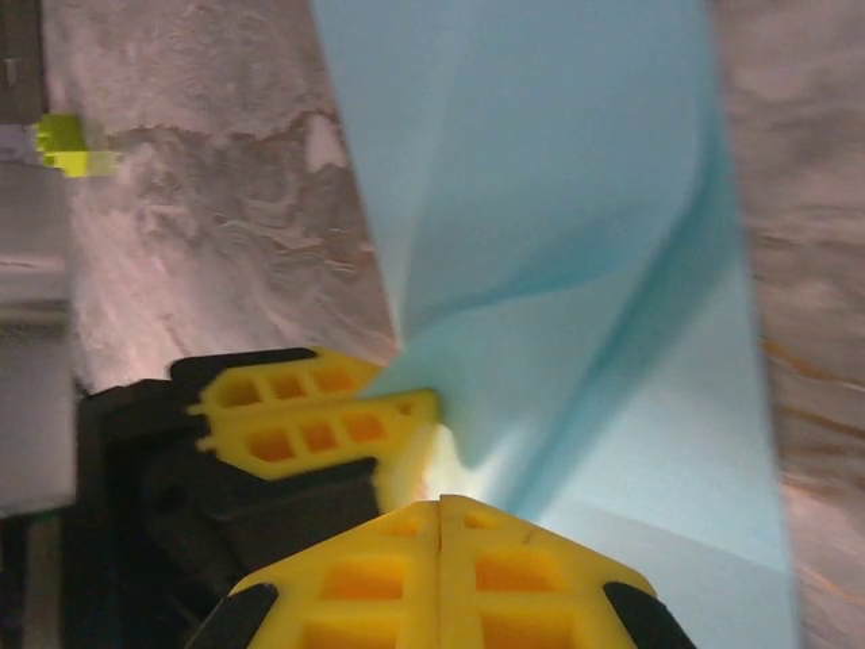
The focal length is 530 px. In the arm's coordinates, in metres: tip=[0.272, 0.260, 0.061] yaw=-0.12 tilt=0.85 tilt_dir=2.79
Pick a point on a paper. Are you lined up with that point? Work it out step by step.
Paper: pixel (541, 203)
Going straight down, the gripper lands at: (585, 439)
Gap right in the picture ≈ -0.014 m
Gap up in the picture ≈ 0.054 m
Picture right, in the arm's axes = (cos(yaw), sin(yaw)) = (cos(-0.12), sin(-0.12)) = (0.993, -0.120)
Picture up, in the arm's axes = (-sin(yaw), cos(yaw)) = (0.120, 0.993)
Move = gap right × picture right + gap up × picture up = -0.014 × (0.993, -0.120) + 0.054 × (0.120, 0.993) = (-0.007, 0.055) m
New position = tip + move = (0.272, 0.260) + (-0.007, 0.055) = (0.265, 0.315) m
Length of the move = √((-0.007)² + 0.055²) = 0.055 m
Lined up (within 0.02 m)? 0.055 ≥ 0.02, so no
